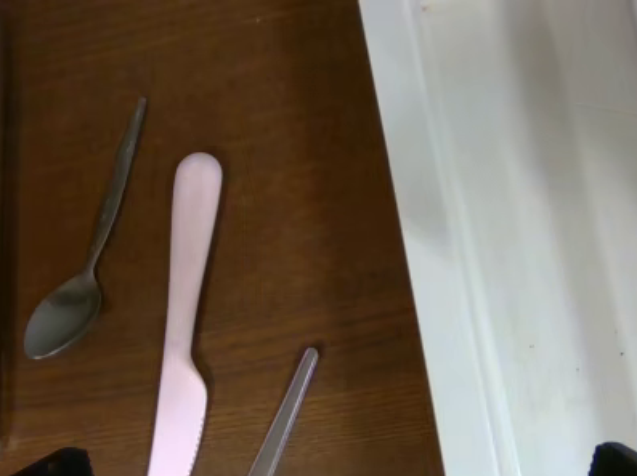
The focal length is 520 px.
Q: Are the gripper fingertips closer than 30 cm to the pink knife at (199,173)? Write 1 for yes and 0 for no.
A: 1
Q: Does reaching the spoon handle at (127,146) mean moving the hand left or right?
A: Going by the photo, left.
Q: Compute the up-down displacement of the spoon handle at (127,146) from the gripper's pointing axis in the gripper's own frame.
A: Estimate: 2.3 cm up.
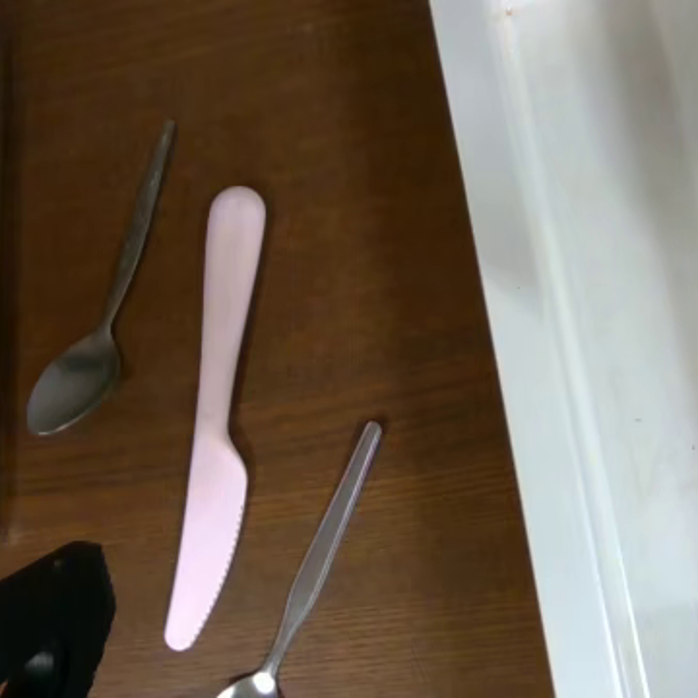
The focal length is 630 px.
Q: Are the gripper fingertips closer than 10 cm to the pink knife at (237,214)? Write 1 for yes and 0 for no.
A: 0
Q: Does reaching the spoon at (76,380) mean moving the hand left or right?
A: Going by the photo, left.
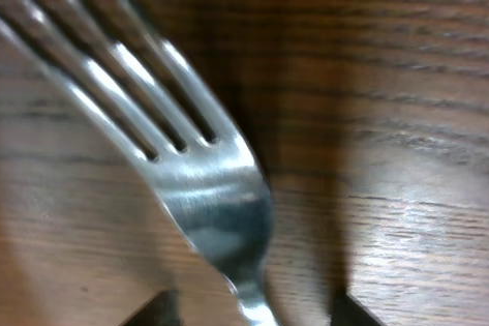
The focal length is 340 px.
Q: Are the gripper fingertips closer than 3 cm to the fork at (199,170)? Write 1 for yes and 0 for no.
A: 0
